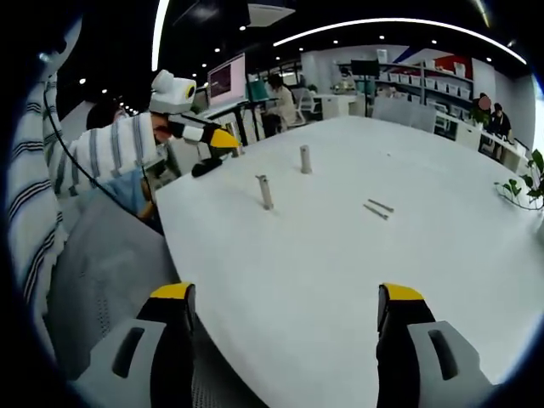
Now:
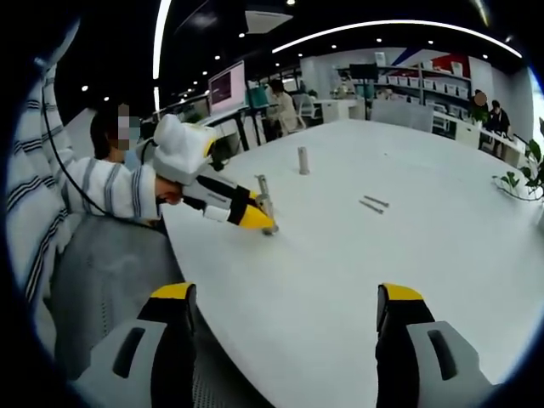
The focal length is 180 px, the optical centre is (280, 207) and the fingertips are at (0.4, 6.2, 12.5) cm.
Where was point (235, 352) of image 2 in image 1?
[233, 352]
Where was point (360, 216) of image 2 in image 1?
[363, 220]
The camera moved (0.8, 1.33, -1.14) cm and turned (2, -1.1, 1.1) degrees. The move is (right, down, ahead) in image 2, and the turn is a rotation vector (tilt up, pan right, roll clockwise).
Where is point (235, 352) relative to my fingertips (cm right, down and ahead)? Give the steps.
In image 1: (233, 352)
Lens distortion: too large to triangulate
Estimated depth ≈ 13.6 cm
Right of the camera ≈ -4.7 cm
Down from the camera ≈ 14.9 cm
Offset = (right, down, depth) − fingertips = (-4.7, 14.9, 13.6) − (0.4, 6.2, 12.5) = (-5.1, 8.7, 1.1) cm
Is that point where the fingertips would close? no
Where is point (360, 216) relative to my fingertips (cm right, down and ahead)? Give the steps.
In image 1: (363, 220)
Lens distortion: small
Corrected for the turn = (363, 220) rotated by (-2, 1.1, -1.1) degrees = (368, 225)
Shift in y = 225 − 216 = 9 px, too small to triangulate
Estimated depth ≈ 27.4 cm
Right of the camera ≈ 12.9 cm
Down from the camera ≈ 1.5 cm
Offset = (right, down, depth) − fingertips = (12.9, 1.5, 27.4) − (0.4, 6.2, 12.5) = (12.5, -4.7, 14.9) cm
Is that point where the fingertips would close? no
